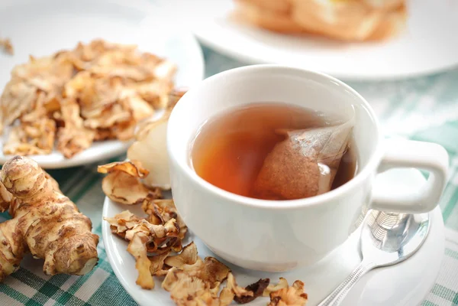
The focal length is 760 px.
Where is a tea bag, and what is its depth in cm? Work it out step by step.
Position in the image: (303, 163)
Opposite edges: (255, 196), (353, 125)
Apparent size = √((353 - 255)² + (196 - 125)²) = 121 px
Real size ≈ 5.2 cm
Distance from the camera = focal length × real size / apparent size = 760 × 5.2 / 121 = 32.7 cm
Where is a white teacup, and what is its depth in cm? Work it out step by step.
Position in the image: (302, 216)
Opposite edges: (172, 168), (444, 177)
Apparent size = √((444 - 172)² + (177 - 168)²) = 272 px
Real size ≈ 10.6 cm
Distance from the camera = focal length × real size / apparent size = 760 × 10.6 / 272 = 29.6 cm
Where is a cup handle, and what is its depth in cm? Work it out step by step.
Position in the image: (419, 161)
Opposite edges: (395, 212), (430, 142)
Apparent size = √((430 - 395)² + (212 - 142)²) = 78 px
Real size ≈ 3.0 cm
Distance from the camera = focal length × real size / apparent size = 760 × 3.0 / 78 = 29.2 cm
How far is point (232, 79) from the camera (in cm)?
33.9
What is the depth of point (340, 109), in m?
0.331
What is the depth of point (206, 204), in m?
0.288
